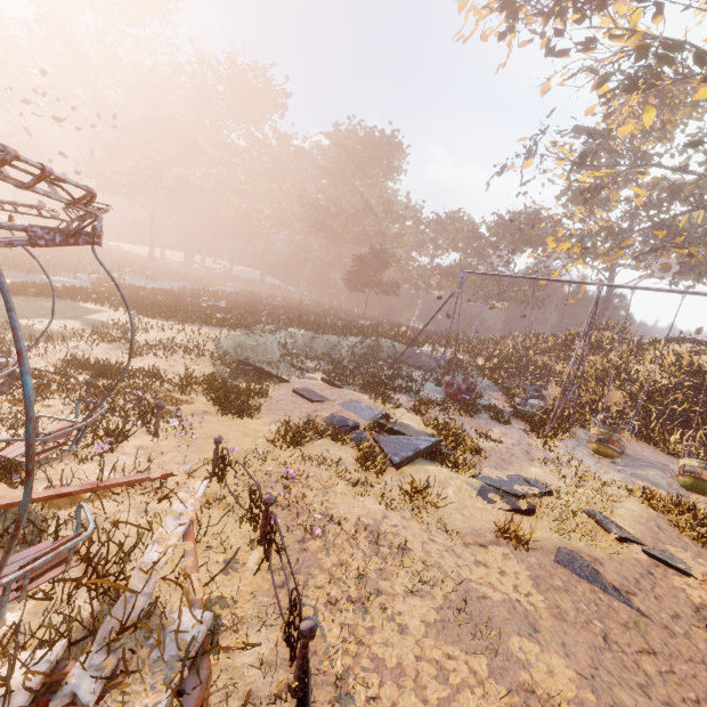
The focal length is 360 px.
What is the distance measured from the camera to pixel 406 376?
20.5m

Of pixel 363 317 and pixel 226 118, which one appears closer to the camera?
pixel 363 317

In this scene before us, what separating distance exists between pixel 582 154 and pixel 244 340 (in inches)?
849

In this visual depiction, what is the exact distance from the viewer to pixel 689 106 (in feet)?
123

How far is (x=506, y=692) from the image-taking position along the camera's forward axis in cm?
373

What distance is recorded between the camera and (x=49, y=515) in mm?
4933

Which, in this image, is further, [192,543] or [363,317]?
[363,317]

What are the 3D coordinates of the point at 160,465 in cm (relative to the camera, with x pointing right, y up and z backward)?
(-350, -203, -659)

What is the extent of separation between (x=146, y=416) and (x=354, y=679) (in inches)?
274

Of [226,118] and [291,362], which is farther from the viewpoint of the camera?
[226,118]

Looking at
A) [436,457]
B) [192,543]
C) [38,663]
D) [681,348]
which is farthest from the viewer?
[681,348]

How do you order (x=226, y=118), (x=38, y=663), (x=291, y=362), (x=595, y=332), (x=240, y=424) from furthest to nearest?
(x=226, y=118), (x=595, y=332), (x=291, y=362), (x=240, y=424), (x=38, y=663)

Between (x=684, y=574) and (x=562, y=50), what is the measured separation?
2563 cm

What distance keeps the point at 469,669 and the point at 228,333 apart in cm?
1593

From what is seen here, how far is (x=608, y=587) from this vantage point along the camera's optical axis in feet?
20.0

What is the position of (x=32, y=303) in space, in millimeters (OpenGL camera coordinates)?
(-14504, 2248, -16332)

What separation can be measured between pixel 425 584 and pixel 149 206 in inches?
3510

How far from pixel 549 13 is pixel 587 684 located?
80.7ft

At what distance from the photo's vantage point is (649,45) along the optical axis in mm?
17099

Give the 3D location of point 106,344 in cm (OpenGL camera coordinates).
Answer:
(-879, 31, -1291)

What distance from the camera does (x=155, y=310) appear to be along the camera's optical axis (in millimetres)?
18515

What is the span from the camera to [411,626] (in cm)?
427

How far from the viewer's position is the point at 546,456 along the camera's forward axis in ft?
39.2
